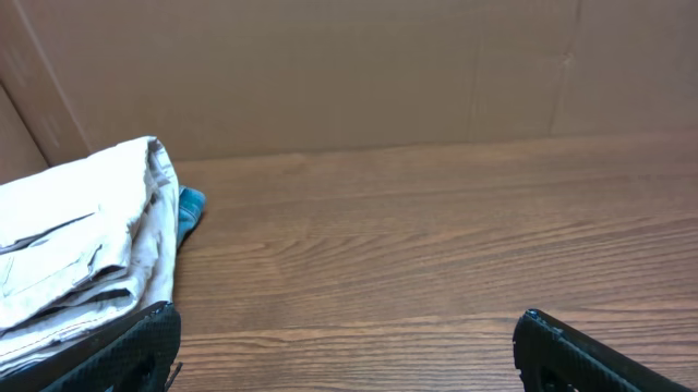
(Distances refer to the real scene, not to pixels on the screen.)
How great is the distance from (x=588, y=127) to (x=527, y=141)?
0.114 m

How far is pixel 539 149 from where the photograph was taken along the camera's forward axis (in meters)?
0.577

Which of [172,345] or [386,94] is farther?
[386,94]

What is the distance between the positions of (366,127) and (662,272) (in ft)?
1.405

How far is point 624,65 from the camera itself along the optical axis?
564 mm

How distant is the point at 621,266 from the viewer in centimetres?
33.8

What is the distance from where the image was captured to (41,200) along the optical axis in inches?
13.54

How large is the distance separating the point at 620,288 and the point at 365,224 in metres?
0.254

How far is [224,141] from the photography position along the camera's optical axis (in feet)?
2.021

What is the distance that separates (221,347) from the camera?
28.4cm

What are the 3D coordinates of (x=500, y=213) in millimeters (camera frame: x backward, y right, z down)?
(-426, 181, 20)

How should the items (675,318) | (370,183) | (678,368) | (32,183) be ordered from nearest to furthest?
(678,368) < (675,318) < (32,183) < (370,183)

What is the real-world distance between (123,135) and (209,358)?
1.636 ft

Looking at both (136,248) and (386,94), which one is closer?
(136,248)

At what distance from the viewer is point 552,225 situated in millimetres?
399

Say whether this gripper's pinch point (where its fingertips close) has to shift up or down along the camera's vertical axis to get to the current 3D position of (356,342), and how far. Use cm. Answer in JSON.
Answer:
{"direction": "down", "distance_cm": 8.3}

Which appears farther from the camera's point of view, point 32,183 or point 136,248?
point 32,183

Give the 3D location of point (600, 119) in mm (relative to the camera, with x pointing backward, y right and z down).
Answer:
(-609, 434, -135)

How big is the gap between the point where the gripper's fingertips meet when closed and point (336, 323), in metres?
0.218

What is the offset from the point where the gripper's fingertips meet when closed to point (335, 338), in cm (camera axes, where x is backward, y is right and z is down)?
(-19.2, -1.1, 8.1)

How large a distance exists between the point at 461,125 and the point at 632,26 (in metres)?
0.284

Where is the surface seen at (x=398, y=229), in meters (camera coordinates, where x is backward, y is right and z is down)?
(-0.411, 0.056, 0.037)

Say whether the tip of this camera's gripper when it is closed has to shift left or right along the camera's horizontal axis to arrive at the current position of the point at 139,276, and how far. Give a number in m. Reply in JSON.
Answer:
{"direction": "left", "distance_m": 0.158}

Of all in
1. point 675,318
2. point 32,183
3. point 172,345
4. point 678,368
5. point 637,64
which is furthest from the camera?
point 637,64

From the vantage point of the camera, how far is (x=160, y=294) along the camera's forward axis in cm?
29.9

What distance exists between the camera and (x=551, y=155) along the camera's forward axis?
55.8 centimetres

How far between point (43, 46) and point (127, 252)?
49.6 cm
